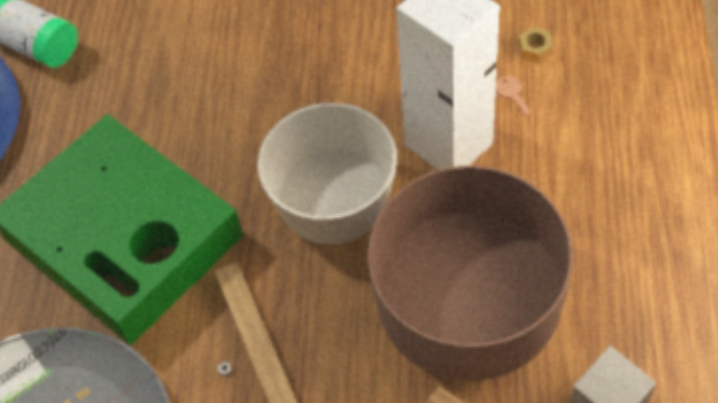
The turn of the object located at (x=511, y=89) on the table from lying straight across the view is 64°.
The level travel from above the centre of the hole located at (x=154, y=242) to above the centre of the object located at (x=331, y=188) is 17.0cm.
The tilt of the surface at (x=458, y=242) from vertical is 90°.
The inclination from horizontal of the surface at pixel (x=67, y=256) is 2°.
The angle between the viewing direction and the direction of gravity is 31°.
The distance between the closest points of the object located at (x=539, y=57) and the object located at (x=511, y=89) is 2.7cm.
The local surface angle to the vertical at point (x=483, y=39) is 0°.
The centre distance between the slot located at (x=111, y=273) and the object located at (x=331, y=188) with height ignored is 21.3cm.
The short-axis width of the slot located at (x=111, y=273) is 1.8cm.
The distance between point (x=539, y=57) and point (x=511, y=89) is 4.7cm.
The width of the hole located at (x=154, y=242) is 4.4cm.
